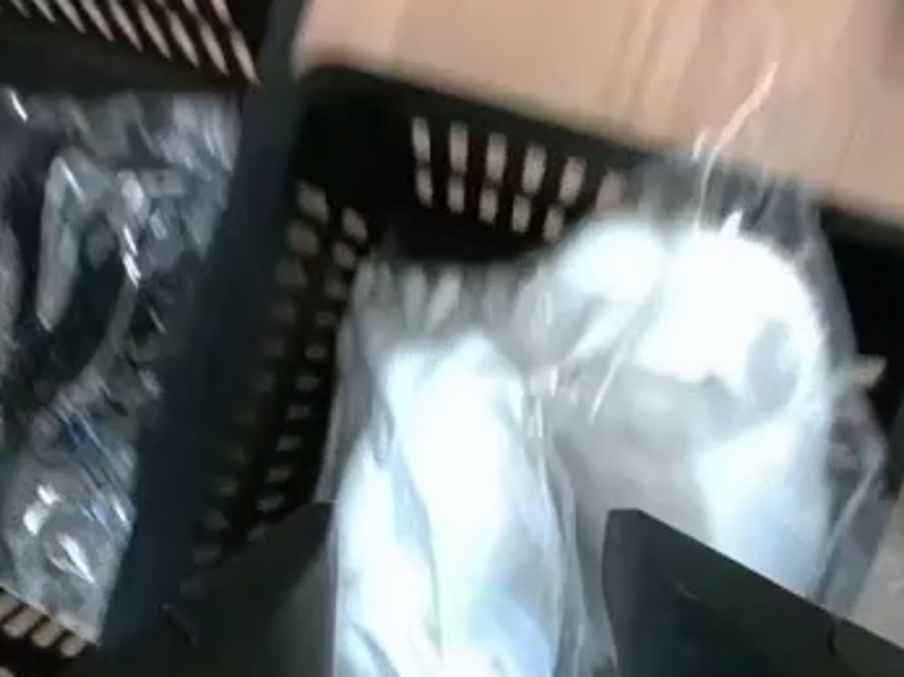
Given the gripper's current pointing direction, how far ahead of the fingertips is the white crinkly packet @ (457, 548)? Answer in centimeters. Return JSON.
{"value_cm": 1.4}
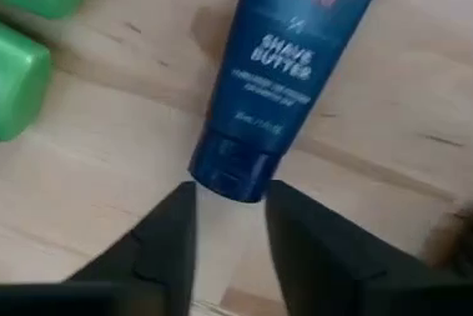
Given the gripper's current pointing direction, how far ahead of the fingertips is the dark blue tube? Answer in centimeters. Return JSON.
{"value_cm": 2.6}
